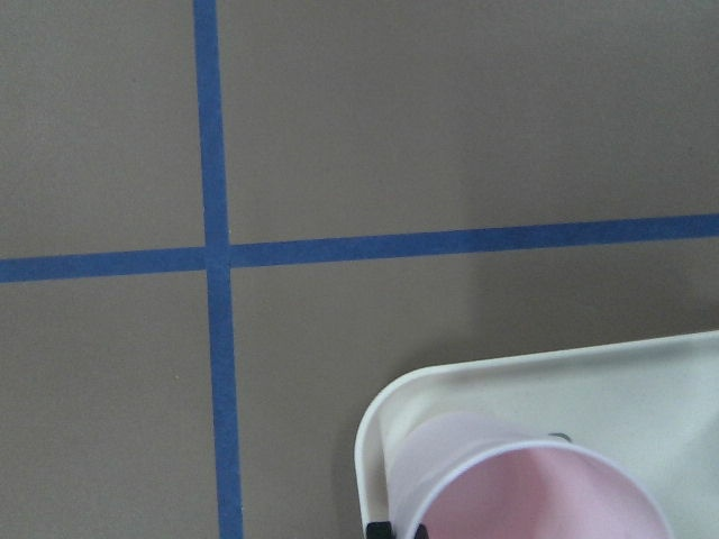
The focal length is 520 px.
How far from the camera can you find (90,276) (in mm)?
221

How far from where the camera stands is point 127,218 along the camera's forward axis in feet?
0.73

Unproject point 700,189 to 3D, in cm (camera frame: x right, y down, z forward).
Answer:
(14.5, -3.6, 22.2)

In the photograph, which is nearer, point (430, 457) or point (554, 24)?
point (430, 457)

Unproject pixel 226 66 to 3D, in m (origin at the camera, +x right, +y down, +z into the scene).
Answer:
(-0.057, -0.088, 0.223)

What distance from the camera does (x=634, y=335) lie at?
0.22 meters

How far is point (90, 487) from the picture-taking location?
0.22 m

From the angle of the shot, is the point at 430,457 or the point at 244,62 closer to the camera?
the point at 430,457

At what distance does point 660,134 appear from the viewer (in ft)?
0.73

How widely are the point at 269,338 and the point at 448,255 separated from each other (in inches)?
3.28

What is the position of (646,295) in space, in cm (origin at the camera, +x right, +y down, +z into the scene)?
(12.1, 1.0, 22.0)

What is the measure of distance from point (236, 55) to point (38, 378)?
0.526 ft

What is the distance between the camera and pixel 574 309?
8.65 inches

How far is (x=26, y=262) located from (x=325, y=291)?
0.417 feet

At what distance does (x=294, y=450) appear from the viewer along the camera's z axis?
0.22m

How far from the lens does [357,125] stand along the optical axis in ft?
0.73

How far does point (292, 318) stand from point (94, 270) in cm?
8.6

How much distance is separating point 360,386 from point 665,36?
0.654 ft

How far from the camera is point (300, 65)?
0.733 ft

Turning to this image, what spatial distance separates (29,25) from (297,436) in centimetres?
21.0
